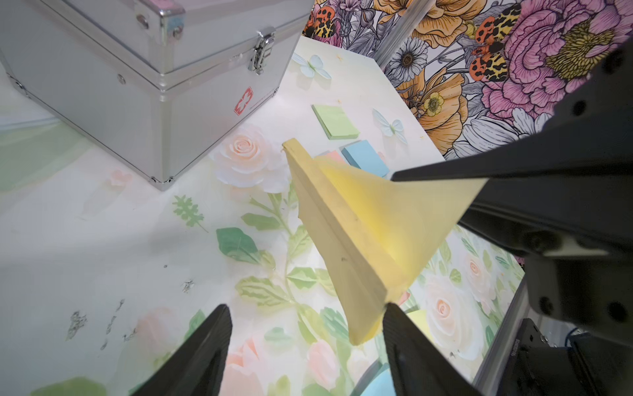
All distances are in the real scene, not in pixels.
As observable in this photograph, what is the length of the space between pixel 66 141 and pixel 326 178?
0.25 m

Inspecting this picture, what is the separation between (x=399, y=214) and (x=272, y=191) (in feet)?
0.68

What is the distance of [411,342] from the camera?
7.2 cm

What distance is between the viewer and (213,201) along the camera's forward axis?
0.25m

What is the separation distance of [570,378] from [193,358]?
19.30 inches

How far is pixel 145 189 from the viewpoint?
21.9 centimetres

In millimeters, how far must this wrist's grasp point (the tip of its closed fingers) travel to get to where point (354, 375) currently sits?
191

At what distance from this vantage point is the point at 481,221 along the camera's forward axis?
0.12 meters

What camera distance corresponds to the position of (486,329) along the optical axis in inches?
14.41

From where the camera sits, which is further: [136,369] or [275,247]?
[275,247]

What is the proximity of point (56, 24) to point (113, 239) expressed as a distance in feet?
0.48

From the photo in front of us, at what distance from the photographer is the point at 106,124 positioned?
18.8cm

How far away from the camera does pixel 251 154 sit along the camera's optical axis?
0.30m

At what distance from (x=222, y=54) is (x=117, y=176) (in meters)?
0.15

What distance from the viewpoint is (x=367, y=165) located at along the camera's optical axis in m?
0.41

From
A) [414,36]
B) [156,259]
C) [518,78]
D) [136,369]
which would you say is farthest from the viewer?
[414,36]

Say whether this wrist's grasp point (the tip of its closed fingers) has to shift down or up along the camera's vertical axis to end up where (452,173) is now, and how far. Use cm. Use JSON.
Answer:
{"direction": "up", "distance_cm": 5.8}

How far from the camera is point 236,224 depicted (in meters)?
0.25

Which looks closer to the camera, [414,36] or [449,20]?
[449,20]

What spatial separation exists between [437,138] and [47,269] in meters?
0.83

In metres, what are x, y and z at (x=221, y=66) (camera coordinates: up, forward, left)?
(0.095, 0.181, 0.072)

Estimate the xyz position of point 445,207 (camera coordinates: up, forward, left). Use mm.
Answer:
(-6, 95, -58)

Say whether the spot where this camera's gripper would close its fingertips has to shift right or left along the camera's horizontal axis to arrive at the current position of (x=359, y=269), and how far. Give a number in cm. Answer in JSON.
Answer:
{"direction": "right", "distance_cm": 2.3}

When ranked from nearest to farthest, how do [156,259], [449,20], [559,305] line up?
[559,305], [156,259], [449,20]

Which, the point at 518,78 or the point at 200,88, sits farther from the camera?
the point at 518,78

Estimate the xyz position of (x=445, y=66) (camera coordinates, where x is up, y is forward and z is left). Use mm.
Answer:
(345, 656, -403)

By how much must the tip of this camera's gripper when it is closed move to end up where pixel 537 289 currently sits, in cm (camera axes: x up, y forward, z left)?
(0.4, 1.7, -11.5)
